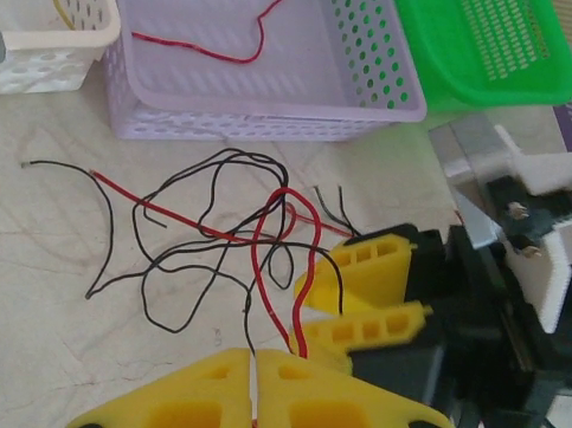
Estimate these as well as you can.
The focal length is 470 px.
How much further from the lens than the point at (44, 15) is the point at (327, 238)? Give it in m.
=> About 0.096 metres
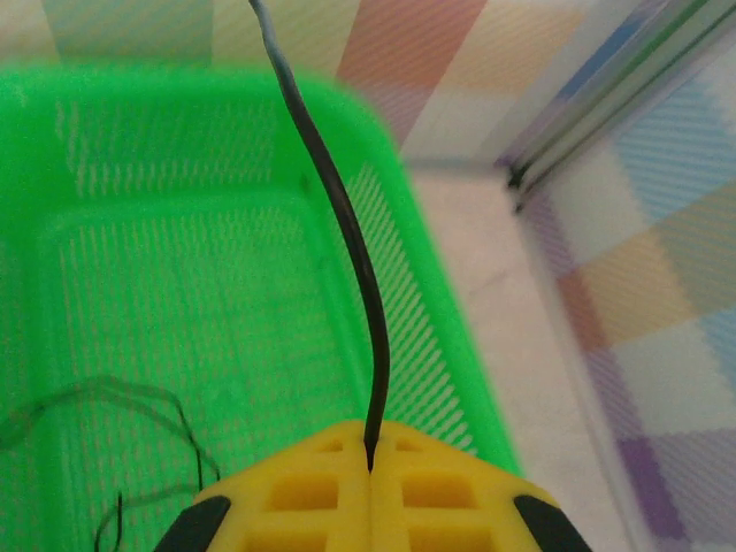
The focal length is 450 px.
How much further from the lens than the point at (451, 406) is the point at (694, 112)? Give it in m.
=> About 0.095 metres
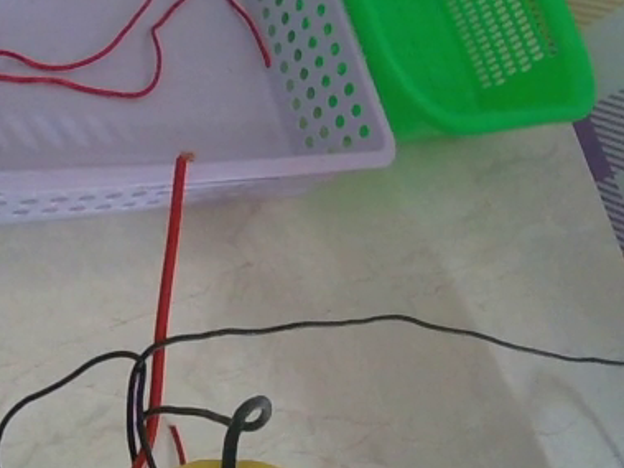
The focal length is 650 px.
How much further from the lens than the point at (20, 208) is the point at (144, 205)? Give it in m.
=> About 0.058 metres
